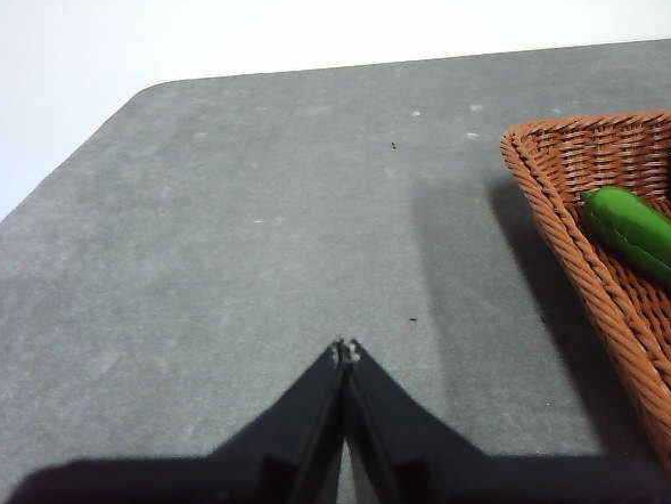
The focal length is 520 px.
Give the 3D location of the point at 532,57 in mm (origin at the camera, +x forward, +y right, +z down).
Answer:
(677, 258, -255)

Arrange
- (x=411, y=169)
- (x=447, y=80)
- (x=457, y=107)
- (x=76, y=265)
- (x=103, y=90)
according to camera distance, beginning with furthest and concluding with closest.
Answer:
(x=103, y=90) → (x=447, y=80) → (x=457, y=107) → (x=411, y=169) → (x=76, y=265)

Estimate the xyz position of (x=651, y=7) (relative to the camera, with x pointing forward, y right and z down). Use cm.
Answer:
(67.4, 41.5, -32.2)

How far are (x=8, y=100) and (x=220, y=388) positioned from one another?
0.69m

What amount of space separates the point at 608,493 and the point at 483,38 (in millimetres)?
745

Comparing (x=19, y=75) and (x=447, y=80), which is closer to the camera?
(x=447, y=80)

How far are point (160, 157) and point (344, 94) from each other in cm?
23.8

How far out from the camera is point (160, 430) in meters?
0.26

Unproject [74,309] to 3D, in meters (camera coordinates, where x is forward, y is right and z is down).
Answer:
(0.343, -0.170, 0.038)

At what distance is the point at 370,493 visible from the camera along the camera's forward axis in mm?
93

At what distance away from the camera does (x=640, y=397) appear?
7.02 inches

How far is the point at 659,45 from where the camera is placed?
0.67 m

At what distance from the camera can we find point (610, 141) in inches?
14.13

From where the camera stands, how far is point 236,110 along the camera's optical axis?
2.067ft

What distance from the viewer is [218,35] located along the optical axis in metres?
0.71

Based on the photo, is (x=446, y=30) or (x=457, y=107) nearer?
(x=457, y=107)

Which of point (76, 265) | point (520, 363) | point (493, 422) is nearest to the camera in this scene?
point (493, 422)

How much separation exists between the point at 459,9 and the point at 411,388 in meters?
0.59

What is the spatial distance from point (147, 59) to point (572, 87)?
555 mm

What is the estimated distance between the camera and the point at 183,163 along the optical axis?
20.29 inches

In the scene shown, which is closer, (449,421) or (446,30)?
(449,421)

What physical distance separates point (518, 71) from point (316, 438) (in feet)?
2.14

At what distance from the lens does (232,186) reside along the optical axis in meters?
0.47
